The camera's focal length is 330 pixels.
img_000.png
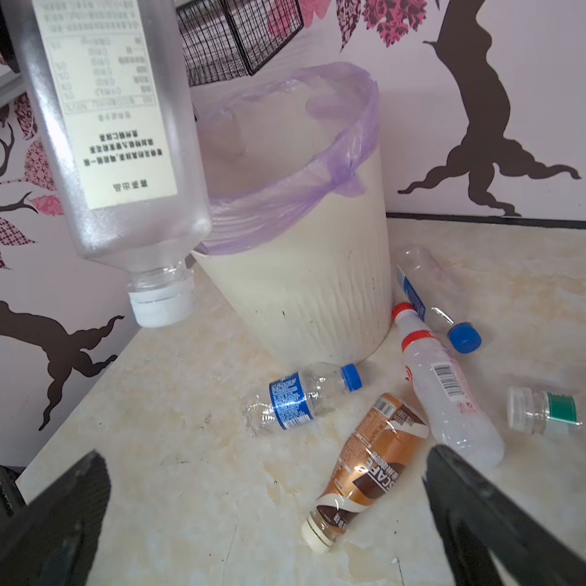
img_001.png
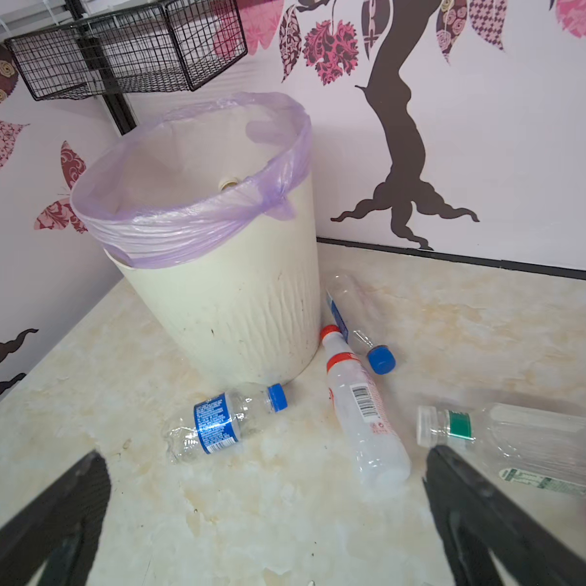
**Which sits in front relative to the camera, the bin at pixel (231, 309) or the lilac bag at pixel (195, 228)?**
The lilac bag

